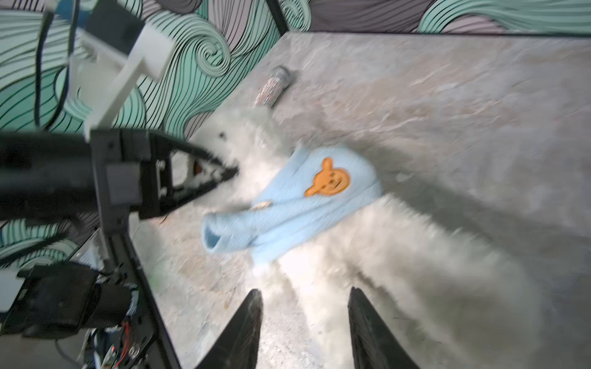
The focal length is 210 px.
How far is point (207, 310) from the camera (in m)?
0.33
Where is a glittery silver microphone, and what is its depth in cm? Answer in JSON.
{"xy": [280, 80], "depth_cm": 50.2}
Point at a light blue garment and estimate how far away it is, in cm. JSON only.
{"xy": [269, 229], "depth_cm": 18.8}
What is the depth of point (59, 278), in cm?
28.9
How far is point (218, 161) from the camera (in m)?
0.19
